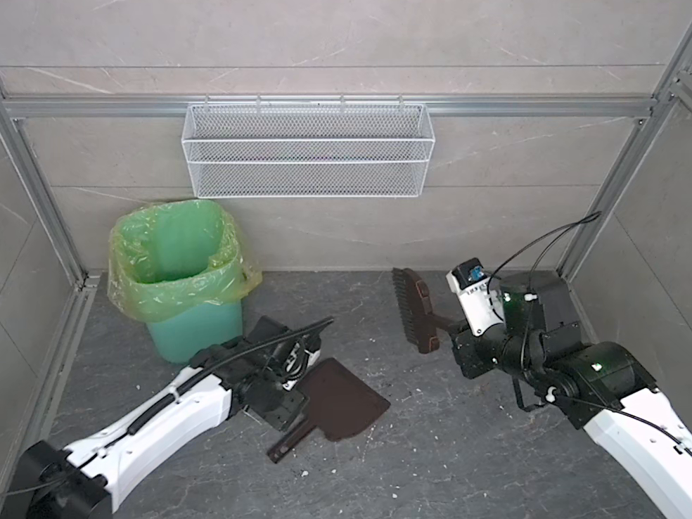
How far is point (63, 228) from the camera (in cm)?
114.5
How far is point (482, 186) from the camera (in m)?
1.09
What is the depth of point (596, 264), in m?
1.20
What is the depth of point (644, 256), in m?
1.02
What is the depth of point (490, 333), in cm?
63.8
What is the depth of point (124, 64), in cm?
89.1
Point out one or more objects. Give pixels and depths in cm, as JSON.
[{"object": "white wire mesh basket", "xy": [227, 159], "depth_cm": 95.5}]
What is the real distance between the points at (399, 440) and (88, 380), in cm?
63.2
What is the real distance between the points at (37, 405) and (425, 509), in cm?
79.5
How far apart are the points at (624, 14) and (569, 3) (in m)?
0.10
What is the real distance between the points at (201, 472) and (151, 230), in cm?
45.9
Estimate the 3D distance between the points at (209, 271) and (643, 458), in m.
0.66
